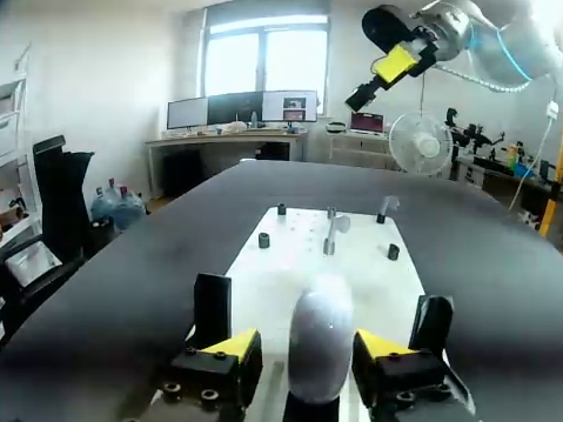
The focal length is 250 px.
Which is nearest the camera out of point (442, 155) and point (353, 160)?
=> Point (442, 155) is nearer.
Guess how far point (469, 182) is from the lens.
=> Roughly 1.27 m from the viewpoint.
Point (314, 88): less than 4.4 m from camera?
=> Yes.
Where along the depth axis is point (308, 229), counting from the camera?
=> Estimated at 0.26 m.
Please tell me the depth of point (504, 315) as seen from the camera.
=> Point (504, 315) sits about 0.13 m away.
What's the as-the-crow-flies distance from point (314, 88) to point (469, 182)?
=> That's roughly 2.04 m.
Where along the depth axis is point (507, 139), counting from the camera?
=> Approximately 1.94 m.
